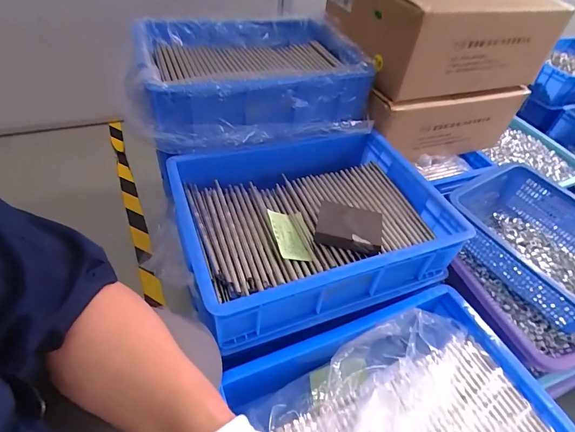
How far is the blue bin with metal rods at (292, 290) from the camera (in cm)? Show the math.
Endpoints: (196, 309), (464, 217)
True size ≈ 47.1 cm
Size in pixels = √((464 - 196)² + (309 - 217)²) = 283 px
Focal length ≈ 350 px
Depth = focal length × true size / size in pixels = 350 × 47.1 / 283 = 58.3 cm
